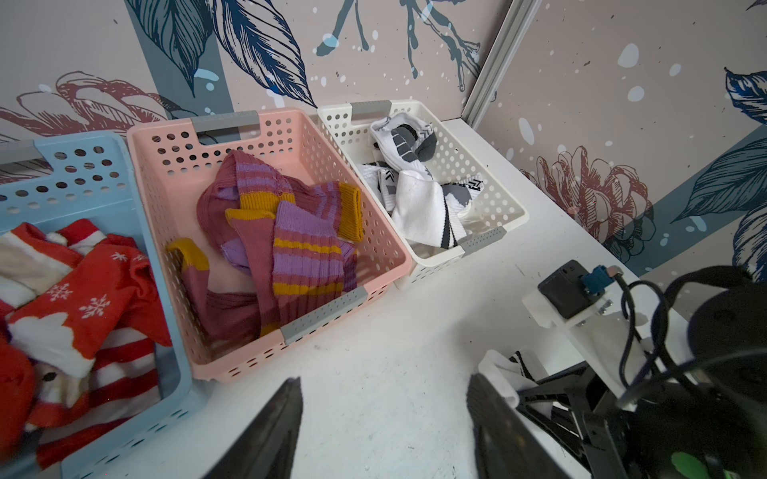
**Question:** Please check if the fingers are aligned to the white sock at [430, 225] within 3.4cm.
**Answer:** No

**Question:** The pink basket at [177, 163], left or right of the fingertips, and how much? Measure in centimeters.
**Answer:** I'd say 26.8cm left.

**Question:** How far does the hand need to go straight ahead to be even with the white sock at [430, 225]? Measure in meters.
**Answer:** Estimated 0.226m.

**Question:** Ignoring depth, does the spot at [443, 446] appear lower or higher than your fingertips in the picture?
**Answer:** In the picture, the spot at [443, 446] appears lower than the fingertips.

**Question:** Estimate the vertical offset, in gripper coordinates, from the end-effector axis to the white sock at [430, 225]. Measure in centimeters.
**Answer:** Move the gripper 4.7cm down.

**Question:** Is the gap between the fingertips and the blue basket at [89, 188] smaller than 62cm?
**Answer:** Yes

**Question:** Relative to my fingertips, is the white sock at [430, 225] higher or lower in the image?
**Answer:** In the image, the white sock at [430, 225] appears higher than the fingertips.

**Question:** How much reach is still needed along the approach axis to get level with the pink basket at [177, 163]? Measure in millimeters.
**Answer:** 292mm from the fingertips.

